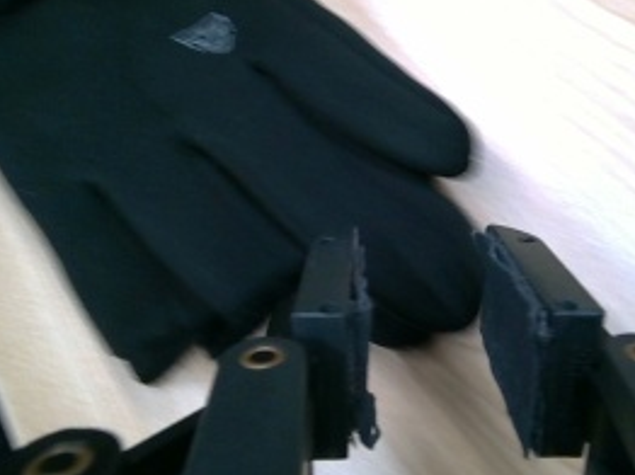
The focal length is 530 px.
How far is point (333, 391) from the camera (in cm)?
7.4
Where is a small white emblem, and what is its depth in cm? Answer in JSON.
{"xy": [209, 37], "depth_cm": 17.9}
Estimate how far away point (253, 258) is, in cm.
13.8
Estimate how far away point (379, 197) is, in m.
0.14
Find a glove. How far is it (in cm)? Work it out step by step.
Pixel: (202, 129)
Edges: (4, 170), (448, 108)
Span in the image = √((448 − 4)² + (170 − 108)²) = 448 px
Physical span ≈ 14.6 cm
Depth = focal length × physical span ÷ span in the image = 530 × 14.6 ÷ 448 = 17.3 cm
